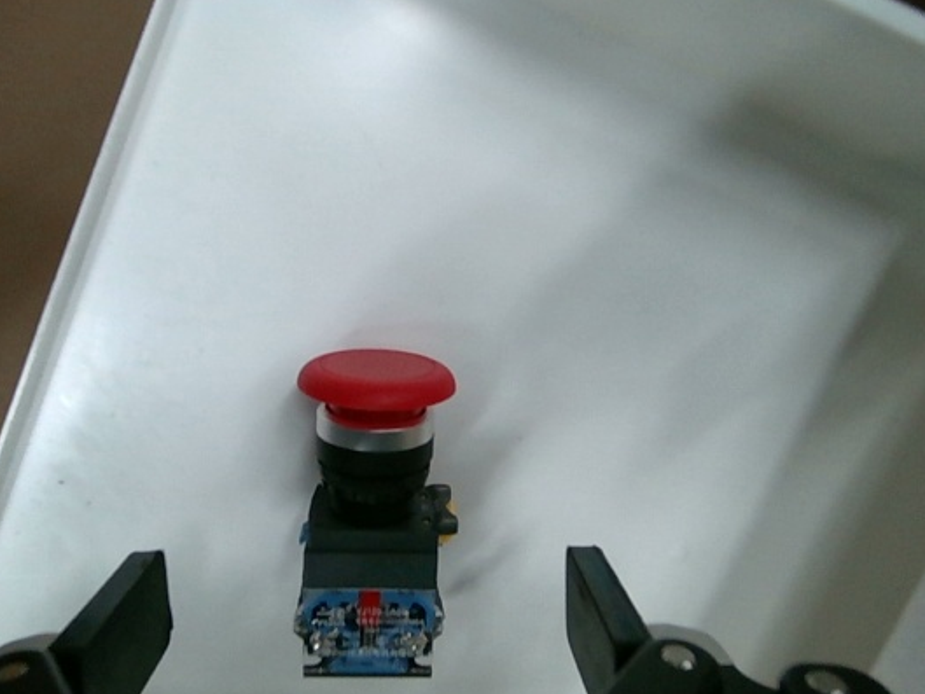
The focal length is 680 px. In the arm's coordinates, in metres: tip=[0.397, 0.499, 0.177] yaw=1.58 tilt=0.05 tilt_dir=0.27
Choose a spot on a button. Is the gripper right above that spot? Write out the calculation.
Button: at (371, 506)
Where the gripper would land: (367, 547)
Error right in the picture ≈ 0.001 m
Error up in the picture ≈ 0.012 m
Picture right, in the arm's axes = (cos(yaw), sin(yaw)) = (cos(1.58), sin(1.58)) = (-0.009, 1.000)
Picture up, in the arm's axes = (-sin(yaw), cos(yaw)) = (-1.000, -0.009)
Move = error right × picture right + error up × picture up = 0.001 × (-0.009, 1.000) + 0.012 × (-1.000, -0.009) = (-0.012, 0.001) m
New position = tip + move = (0.397, 0.499) + (-0.012, 0.001) = (0.385, 0.500) m
Distance to move = √((-0.012)² + 0.001²) = 0.012 m
Lined up (within 0.02 m)? 0.012 < 0.02, so yes
